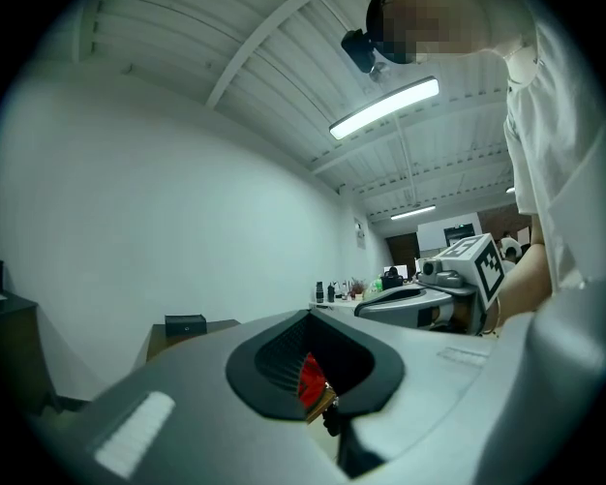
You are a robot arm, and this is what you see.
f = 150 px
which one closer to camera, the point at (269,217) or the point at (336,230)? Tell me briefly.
The closer one is the point at (269,217).
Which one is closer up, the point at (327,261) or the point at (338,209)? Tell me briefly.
Going with the point at (327,261).
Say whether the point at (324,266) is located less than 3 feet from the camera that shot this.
Nope
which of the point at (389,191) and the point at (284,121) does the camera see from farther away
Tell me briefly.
Farther: the point at (389,191)
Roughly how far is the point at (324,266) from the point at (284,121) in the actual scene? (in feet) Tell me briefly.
My estimate is 6.6 feet.
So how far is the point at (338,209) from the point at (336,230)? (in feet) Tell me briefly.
About 1.7 feet apart.
